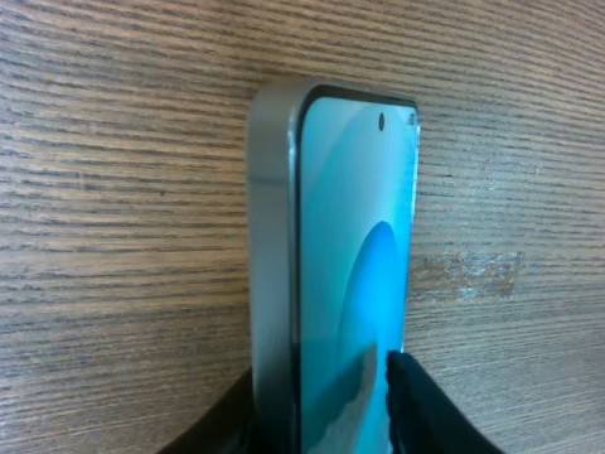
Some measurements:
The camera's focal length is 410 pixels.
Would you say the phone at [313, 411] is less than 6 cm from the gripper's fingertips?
Yes.
